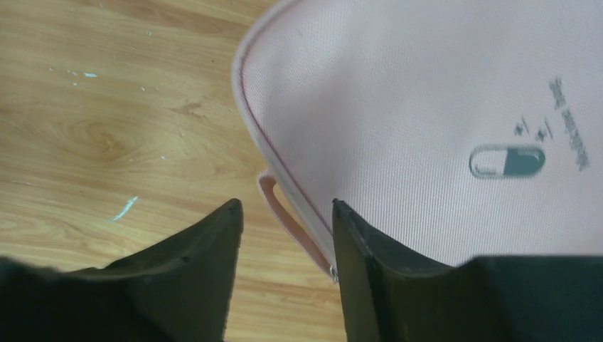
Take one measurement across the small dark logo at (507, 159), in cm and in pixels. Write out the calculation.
Real size: about 1.7 cm
Opposite edges: (507, 145), (507, 177)
Size in pixels = 177 - 145 = 32 px
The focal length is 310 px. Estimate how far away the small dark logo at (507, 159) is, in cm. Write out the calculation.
Depth = focal length * real size / size in pixels = 310 * 1.7 / 32 = 16.5 cm
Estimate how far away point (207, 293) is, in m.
0.080
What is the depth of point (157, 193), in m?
0.248
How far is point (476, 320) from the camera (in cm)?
3.0
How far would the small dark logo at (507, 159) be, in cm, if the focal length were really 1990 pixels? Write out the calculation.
Depth = focal length * real size / size in pixels = 1990 * 1.7 / 32 = 105.7 cm
